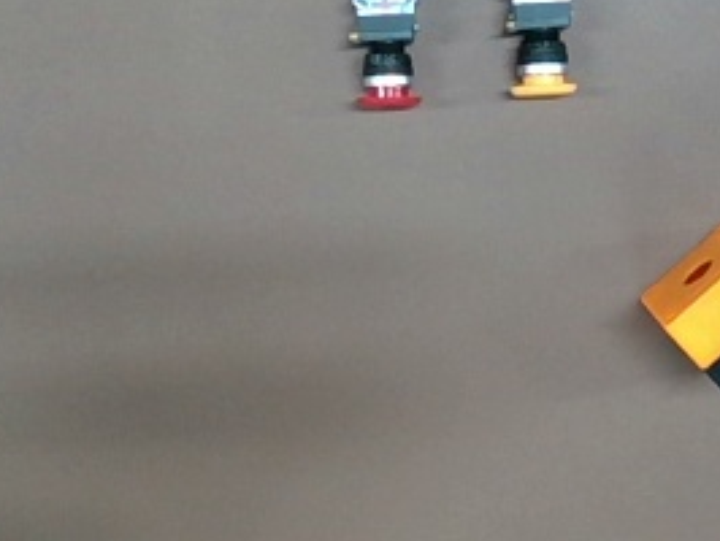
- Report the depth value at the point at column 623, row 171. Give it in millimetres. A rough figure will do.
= 628
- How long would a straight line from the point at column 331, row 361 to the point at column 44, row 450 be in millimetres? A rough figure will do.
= 196
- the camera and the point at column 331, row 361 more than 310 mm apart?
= yes
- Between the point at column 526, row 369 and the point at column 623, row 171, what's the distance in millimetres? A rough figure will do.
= 137
